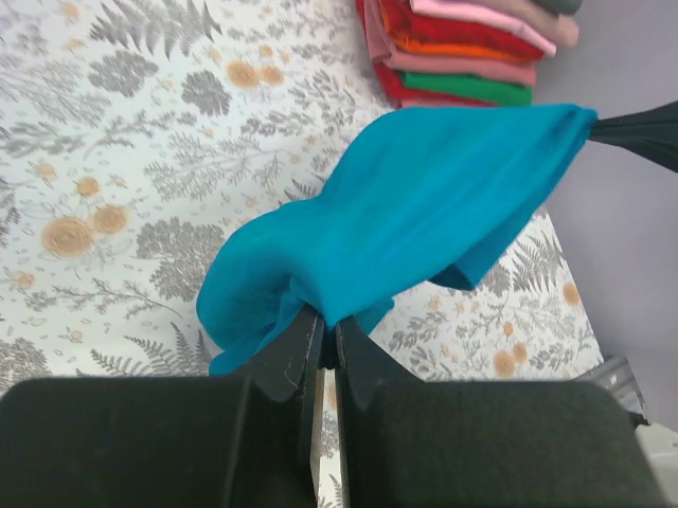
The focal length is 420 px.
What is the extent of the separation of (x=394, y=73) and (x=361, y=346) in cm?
57.2

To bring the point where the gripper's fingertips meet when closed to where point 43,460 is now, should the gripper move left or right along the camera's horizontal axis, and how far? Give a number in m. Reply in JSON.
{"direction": "left", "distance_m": 0.019}

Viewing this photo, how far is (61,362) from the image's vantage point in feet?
1.18

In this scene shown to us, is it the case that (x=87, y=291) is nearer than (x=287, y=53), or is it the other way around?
(x=87, y=291)

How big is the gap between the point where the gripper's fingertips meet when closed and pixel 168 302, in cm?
30.9

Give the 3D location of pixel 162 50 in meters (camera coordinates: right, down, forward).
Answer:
(-0.198, -0.245, 0.485)

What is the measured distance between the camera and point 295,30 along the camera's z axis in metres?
0.58

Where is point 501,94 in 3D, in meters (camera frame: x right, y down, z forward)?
(0.270, -0.258, 0.652)

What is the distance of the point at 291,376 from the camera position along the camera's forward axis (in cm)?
8.0

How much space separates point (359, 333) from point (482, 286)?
0.55 metres

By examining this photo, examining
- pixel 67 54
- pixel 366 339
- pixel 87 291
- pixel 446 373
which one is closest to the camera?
pixel 366 339

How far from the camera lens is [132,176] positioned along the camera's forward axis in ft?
1.41

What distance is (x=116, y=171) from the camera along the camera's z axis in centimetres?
42.4

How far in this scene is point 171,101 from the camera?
0.47 meters

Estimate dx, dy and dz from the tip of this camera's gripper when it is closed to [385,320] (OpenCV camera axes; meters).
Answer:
(0.069, 0.060, 0.371)

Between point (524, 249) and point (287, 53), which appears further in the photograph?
point (524, 249)

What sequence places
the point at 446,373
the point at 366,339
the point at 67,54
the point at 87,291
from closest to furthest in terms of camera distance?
the point at 366,339 < the point at 87,291 < the point at 67,54 < the point at 446,373

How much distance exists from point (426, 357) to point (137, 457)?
533 millimetres

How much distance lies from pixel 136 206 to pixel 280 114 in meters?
0.22

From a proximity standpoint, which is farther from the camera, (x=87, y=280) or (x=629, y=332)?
(x=629, y=332)

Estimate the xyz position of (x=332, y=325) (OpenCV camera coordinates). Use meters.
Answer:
(0.000, 0.020, 0.123)

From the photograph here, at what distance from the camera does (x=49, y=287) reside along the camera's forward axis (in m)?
0.37

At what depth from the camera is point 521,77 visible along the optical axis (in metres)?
0.64

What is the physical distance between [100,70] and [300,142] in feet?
0.77

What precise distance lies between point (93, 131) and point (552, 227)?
0.71 metres

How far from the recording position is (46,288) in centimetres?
36.9

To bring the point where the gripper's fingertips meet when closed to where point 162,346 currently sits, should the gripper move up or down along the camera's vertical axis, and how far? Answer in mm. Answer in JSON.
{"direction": "down", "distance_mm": 68}
